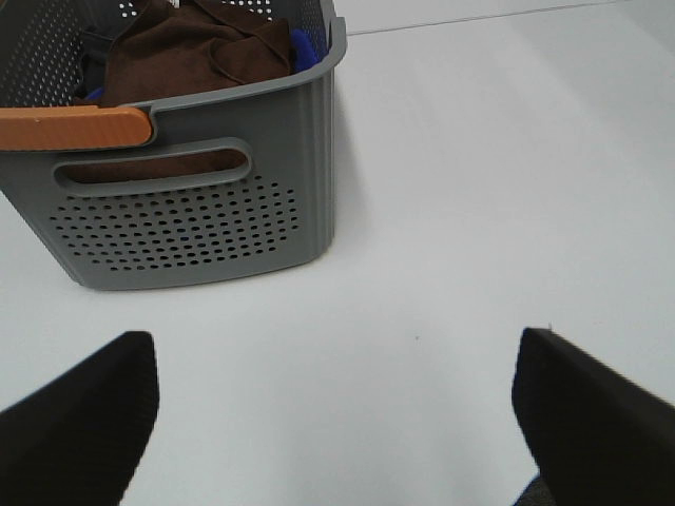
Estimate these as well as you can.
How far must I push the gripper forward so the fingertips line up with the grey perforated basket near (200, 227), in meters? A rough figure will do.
0.25 meters
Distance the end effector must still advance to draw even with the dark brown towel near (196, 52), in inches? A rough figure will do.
17 inches
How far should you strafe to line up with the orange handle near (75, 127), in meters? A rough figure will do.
0.14 meters left
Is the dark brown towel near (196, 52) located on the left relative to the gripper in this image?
Yes
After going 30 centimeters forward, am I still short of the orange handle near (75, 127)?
No
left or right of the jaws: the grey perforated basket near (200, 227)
Left
